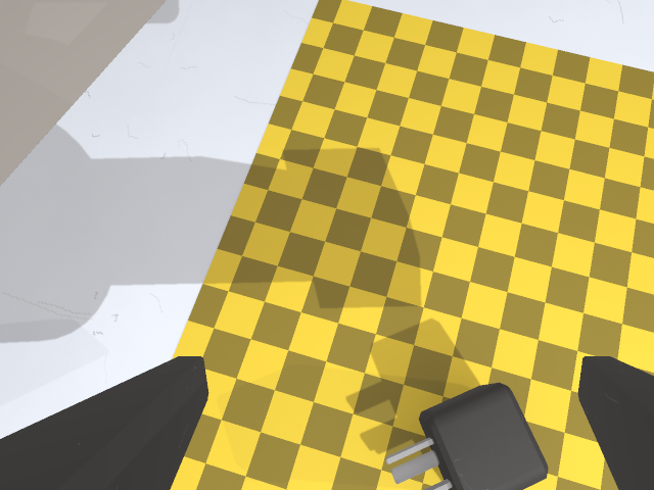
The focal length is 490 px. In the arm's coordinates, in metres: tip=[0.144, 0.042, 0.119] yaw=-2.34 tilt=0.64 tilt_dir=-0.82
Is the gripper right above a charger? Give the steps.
Charger: pixel (476, 443)
Where the gripper would land, going straight down: (384, 385)
Error right in the image ~ 0.025 m
Error up in the image ~ -0.016 m
Image right, in the arm's axes = (cos(yaw), sin(yaw)) = (cos(-2.34), sin(-2.34)) = (-0.696, -0.718)
Image up, in the arm's axes = (-sin(yaw), cos(yaw)) = (0.718, -0.696)
Move = error right * image right + error up * image up = 0.025 * (-0.696, -0.718) + (-0.016) * (0.718, -0.696) = (-0.029, -0.007) m
Target = tip + move = (0.144, 0.042) + (-0.029, -0.007) = (0.115, 0.035) m
Distance to move = sqrt((-0.029)**2 + (-0.007)**2) = 0.030 m
Lined up (within 0.02 m)? 0.030 >= 0.02, so no
